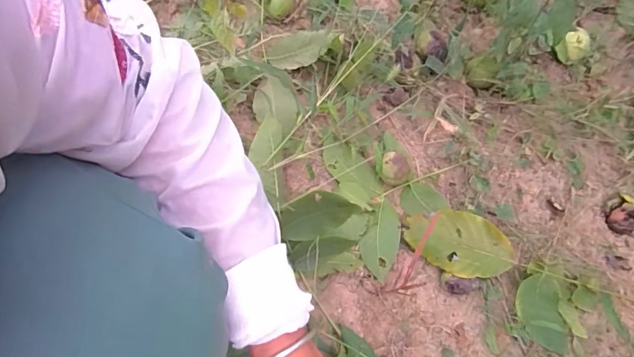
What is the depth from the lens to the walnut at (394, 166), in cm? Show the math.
Edge pixels: (393, 150), (393, 186)
Physical size parallel to the image plane ≈ 4.8 cm
Size in the image = 186 − 150 = 36 px
Focal length ≈ 420 px
Depth = focal length × physical size ÷ size in the image = 420 × 4.8 ÷ 36 = 56.0 cm
